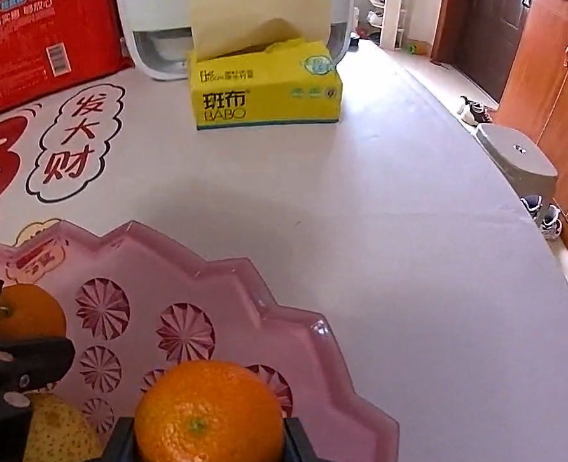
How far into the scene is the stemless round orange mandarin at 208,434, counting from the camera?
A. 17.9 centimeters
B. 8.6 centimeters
B
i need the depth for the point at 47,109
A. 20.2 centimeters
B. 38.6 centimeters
B
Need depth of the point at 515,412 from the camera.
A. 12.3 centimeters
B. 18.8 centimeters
B
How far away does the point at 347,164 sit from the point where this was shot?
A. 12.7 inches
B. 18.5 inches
A
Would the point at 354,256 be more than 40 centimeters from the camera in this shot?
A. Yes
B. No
B
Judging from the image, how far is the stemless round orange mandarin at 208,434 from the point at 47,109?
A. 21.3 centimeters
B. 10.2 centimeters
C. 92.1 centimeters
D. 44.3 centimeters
D
